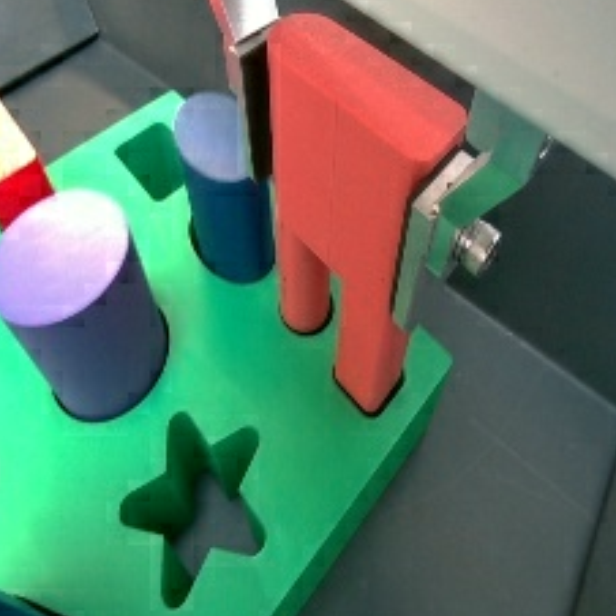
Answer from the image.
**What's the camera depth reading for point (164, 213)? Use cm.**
Roughly 23.6 centimeters.

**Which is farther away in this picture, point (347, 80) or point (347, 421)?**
Point (347, 421).

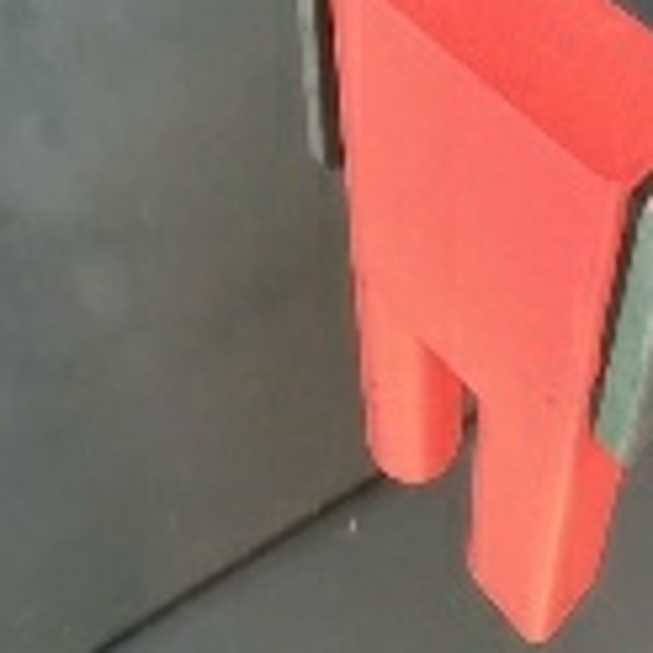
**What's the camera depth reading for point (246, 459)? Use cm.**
Roughly 36.8 centimeters.

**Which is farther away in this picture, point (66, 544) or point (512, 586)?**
Point (66, 544).

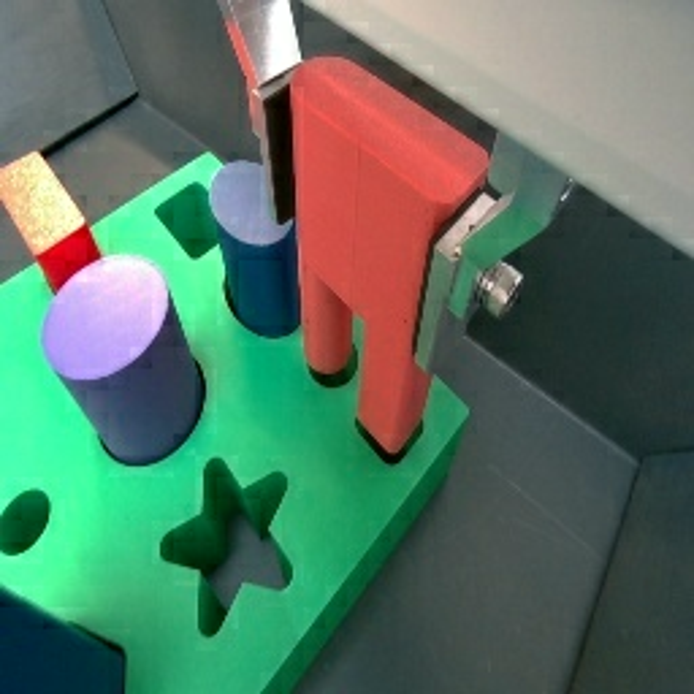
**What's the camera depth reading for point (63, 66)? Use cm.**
Roughly 39.7 centimeters.

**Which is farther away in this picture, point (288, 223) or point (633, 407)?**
Point (633, 407).

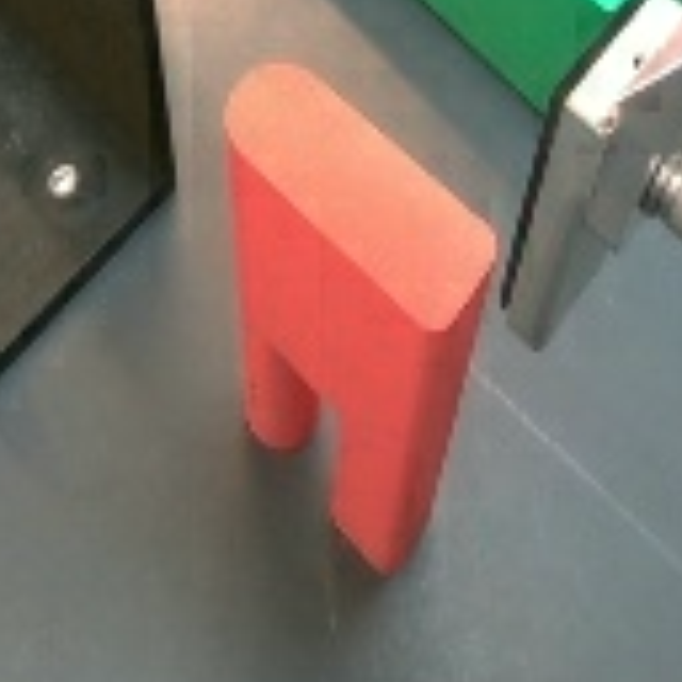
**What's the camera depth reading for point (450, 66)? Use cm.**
Roughly 32.5 centimeters.

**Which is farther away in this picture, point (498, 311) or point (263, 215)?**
Point (498, 311).

